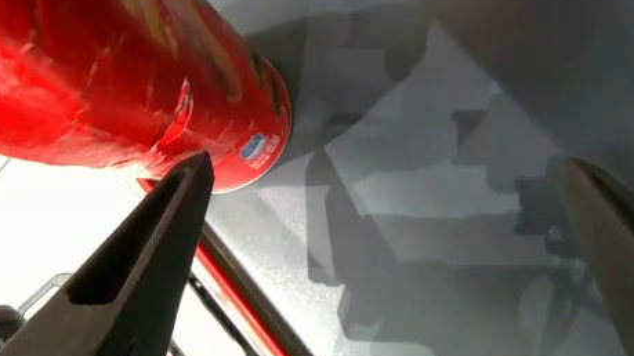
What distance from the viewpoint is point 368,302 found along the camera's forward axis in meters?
0.208

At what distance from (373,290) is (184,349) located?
0.914 m

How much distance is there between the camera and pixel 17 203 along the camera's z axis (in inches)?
48.11

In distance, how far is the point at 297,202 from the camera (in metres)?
0.219

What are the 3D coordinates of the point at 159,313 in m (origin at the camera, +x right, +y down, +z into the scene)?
(-0.030, 0.026, 0.090)

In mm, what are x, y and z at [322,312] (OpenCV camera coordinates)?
(3, 63, 211)

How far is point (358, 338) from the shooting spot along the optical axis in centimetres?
20.7

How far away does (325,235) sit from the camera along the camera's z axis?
0.215 metres

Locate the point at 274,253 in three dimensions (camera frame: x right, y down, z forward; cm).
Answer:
(-2.0, 3.6, 21.8)

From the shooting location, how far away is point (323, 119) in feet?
0.728

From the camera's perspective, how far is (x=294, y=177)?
0.221 meters

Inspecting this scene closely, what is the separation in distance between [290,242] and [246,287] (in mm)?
30

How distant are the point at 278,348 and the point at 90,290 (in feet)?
0.452

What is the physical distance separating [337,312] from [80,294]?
0.146m

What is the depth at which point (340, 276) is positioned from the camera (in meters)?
0.212

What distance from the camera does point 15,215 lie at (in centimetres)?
122.3
